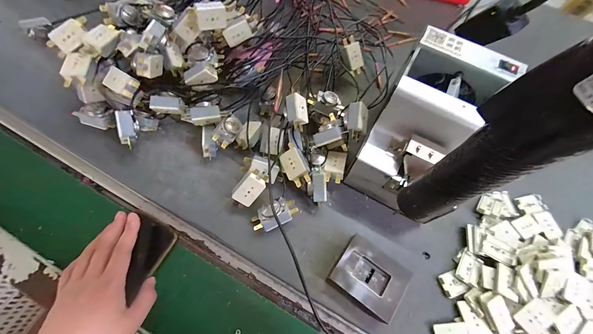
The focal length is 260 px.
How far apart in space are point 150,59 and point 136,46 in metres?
0.031

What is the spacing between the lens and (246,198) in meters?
0.330

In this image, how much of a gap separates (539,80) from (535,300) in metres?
0.315

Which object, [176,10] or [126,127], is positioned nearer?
[126,127]

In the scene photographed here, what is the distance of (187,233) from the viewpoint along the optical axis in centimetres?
35.9

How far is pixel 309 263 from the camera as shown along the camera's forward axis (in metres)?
0.326

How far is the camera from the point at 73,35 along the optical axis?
1.090 feet

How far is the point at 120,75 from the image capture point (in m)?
0.325

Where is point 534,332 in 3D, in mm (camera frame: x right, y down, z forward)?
(270, 188, 291)

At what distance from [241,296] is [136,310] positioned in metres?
0.118

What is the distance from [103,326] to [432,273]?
379 millimetres

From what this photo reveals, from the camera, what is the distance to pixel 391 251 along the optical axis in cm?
34.4

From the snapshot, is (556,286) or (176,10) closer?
(556,286)

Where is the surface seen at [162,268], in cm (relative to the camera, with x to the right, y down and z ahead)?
(-17.7, 13.3, 33.9)

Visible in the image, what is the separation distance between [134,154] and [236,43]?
22.0 cm

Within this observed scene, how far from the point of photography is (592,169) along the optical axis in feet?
1.351

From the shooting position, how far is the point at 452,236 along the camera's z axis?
348 millimetres

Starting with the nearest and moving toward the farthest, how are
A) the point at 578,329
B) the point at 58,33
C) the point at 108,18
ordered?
the point at 578,329, the point at 58,33, the point at 108,18

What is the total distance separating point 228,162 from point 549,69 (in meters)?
0.338

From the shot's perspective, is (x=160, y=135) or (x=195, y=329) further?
(x=160, y=135)

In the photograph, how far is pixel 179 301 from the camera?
329 mm

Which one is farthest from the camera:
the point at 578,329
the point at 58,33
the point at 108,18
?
the point at 108,18

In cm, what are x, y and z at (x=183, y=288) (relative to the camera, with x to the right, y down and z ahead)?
(-14.7, 15.8, 33.4)
